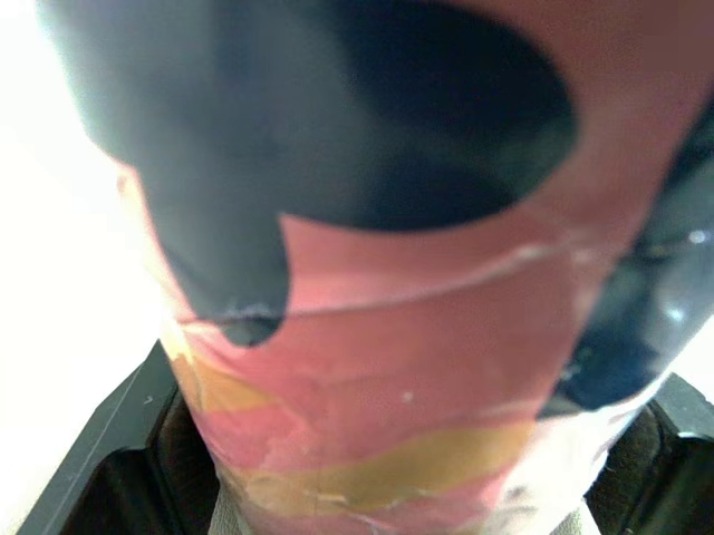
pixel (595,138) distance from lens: 1.6in.
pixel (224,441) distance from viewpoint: 2.4in.
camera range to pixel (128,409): 2.5in.
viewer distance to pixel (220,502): 2.8in.
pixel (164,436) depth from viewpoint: 2.4in.
